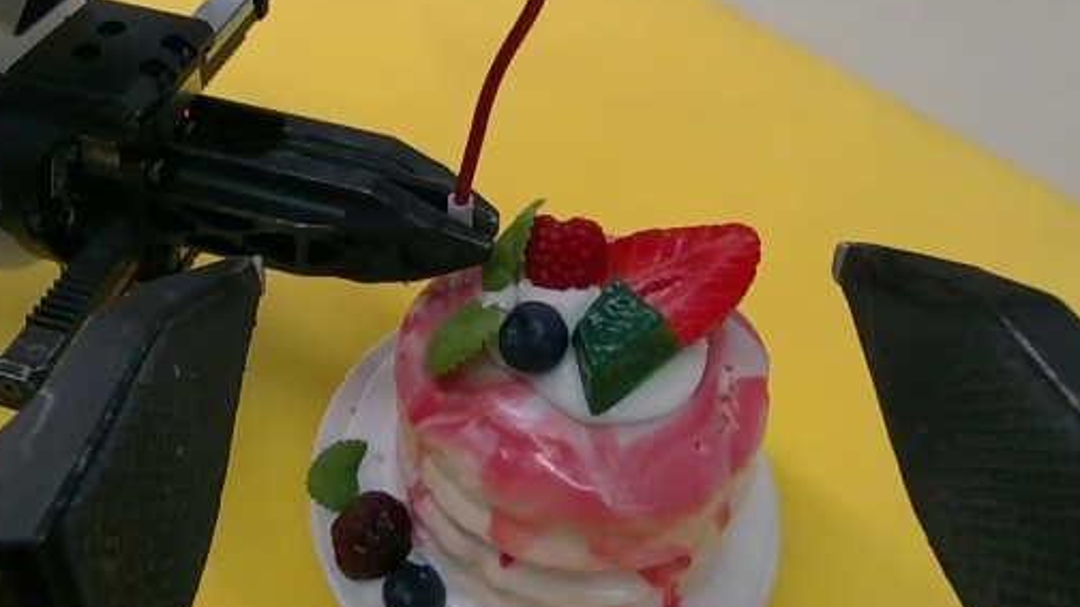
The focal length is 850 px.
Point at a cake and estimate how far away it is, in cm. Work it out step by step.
Position in the image: (579, 483)
Endpoints: (399, 404), (762, 438)
Size in pixels = sqrt((762 - 399)^2 + (438 - 404)^2) = 365 px
True size: about 7.3 cm
Distance from the camera = focal length * true size / size in pixels = 850 * 7.3 / 365 = 17.0 cm
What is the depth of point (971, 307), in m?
0.076
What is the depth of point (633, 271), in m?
0.176
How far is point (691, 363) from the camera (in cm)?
16.3
